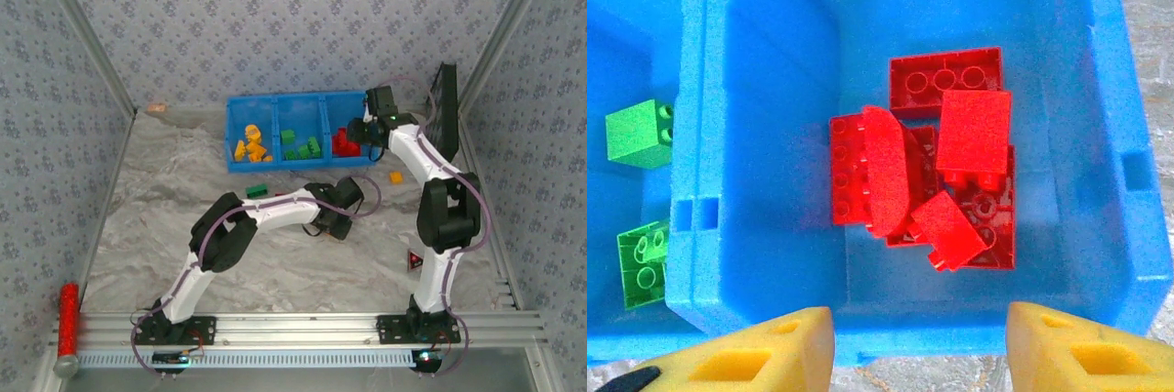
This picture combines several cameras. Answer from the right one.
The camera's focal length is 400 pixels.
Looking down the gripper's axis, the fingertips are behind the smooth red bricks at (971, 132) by 4.0in.
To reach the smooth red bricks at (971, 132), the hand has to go right.
